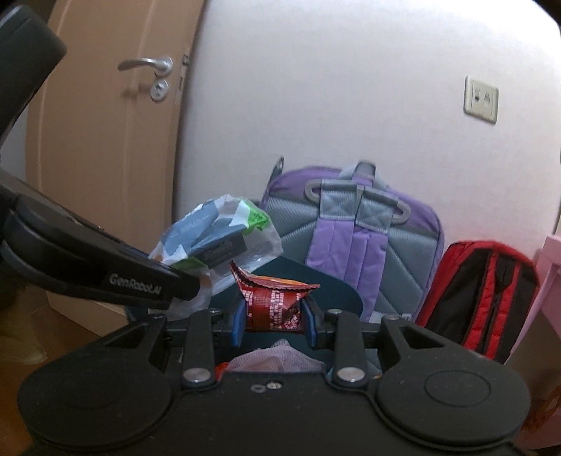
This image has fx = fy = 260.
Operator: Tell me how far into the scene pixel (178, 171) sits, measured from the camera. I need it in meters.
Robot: That's 0.66 m.
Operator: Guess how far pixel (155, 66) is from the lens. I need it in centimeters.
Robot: Its depth is about 46 cm.
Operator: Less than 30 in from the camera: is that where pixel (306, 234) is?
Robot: Yes.
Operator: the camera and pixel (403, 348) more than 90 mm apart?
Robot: No.
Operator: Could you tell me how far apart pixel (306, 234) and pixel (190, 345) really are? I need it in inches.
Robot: They're about 12 in apart.
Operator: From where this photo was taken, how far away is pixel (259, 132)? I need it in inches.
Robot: 22 in, roughly.
